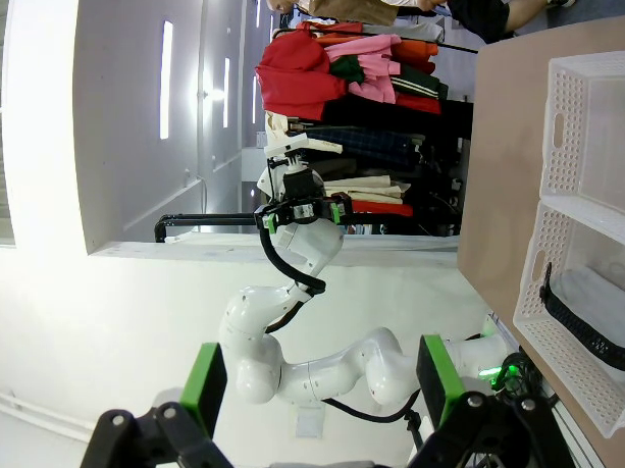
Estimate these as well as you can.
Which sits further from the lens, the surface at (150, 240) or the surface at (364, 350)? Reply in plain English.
From the camera's viewpoint, the farther of the surface at (364, 350) and the surface at (150, 240) is the surface at (150, 240).
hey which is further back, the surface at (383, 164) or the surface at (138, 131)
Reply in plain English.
Of the two, the surface at (383, 164) and the surface at (138, 131), the farther is the surface at (138, 131).
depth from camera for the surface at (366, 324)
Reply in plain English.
The z-distance from the camera to the surface at (366, 324) is 2.03 m.
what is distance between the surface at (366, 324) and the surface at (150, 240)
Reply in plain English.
The segment joining the surface at (366, 324) and the surface at (150, 240) has a length of 1.87 m.
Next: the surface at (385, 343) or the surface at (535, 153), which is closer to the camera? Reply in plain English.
Comparing how far the surface at (385, 343) and the surface at (535, 153) are from the camera, the nearer is the surface at (535, 153).
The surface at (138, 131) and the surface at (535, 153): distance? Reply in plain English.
The Euclidean distance from the surface at (138, 131) to the surface at (535, 153) measures 2.63 m.
